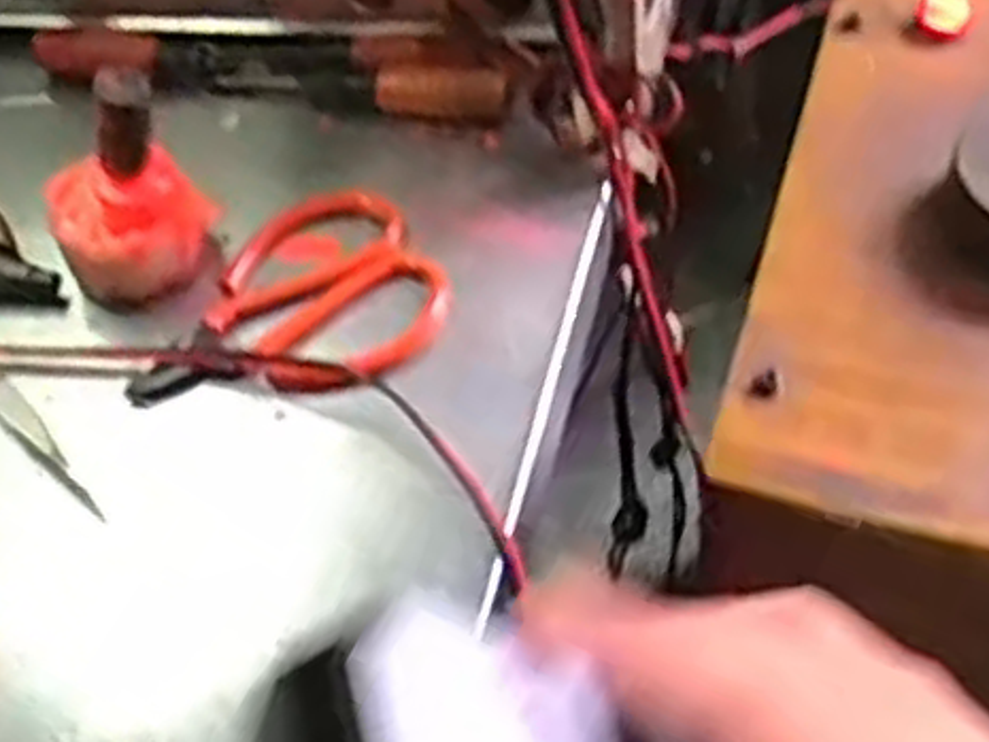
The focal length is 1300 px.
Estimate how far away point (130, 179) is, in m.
0.411
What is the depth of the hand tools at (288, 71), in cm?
52.1
